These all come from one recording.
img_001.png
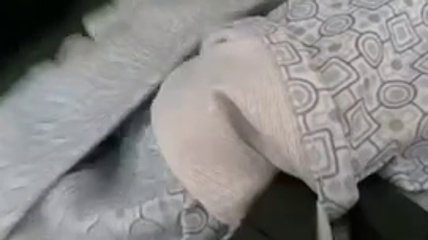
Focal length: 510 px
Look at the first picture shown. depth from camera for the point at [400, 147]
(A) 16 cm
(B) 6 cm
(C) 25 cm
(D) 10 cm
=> D
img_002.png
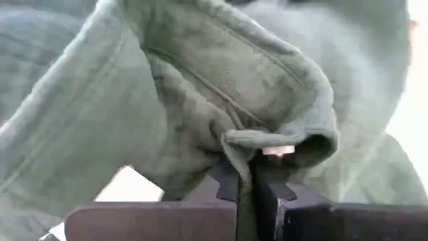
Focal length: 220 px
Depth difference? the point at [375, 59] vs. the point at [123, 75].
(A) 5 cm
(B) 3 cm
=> A
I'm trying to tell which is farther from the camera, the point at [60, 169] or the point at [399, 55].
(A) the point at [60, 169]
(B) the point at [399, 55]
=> B
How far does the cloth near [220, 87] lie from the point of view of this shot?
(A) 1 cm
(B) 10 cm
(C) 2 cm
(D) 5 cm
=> B
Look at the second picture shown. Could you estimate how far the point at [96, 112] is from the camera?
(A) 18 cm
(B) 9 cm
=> B
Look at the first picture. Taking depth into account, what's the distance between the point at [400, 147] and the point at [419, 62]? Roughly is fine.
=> 2 cm
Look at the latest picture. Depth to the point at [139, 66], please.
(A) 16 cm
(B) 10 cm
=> B
